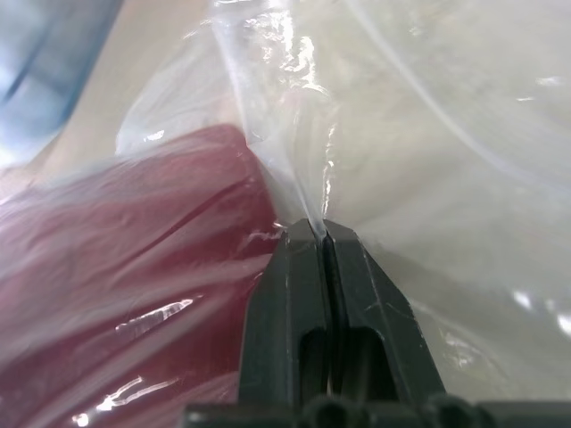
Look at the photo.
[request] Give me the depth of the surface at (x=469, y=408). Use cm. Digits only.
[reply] 5.0
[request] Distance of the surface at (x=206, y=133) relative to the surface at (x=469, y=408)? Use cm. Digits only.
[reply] 11.8
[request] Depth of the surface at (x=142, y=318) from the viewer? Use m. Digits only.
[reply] 0.084
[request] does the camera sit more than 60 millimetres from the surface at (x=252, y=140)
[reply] yes
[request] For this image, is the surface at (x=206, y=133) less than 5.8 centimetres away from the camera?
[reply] no
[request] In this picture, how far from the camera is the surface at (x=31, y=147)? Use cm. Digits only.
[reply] 28.3
